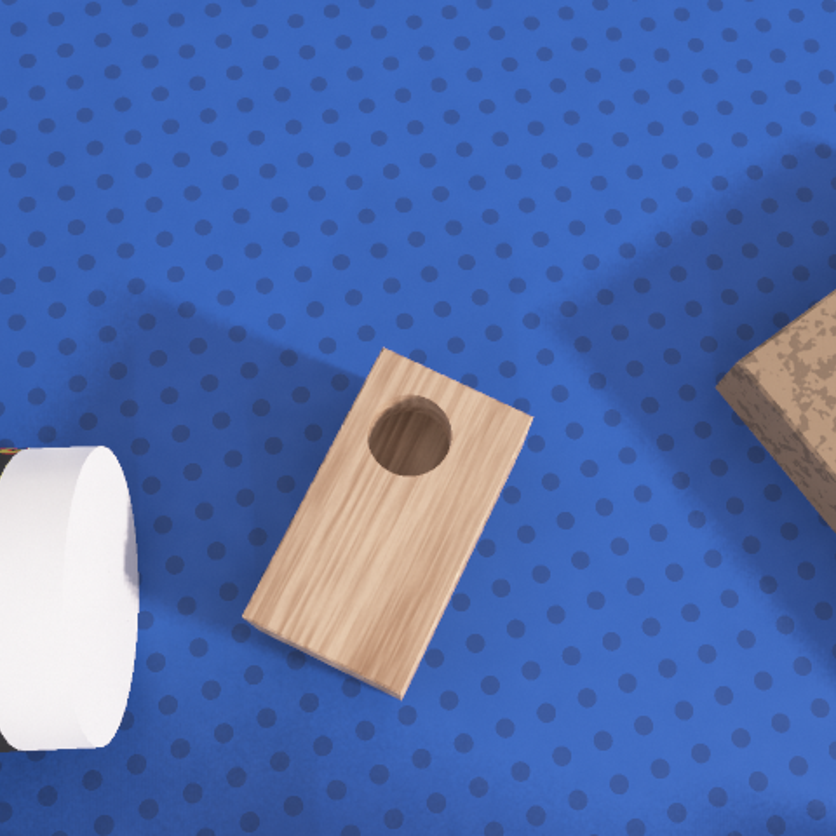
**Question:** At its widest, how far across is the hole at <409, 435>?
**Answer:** 1.9 cm

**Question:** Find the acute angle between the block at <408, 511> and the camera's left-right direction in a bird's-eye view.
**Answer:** 64°

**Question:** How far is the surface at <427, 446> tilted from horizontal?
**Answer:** 0°

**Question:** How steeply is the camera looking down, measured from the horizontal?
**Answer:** 74°

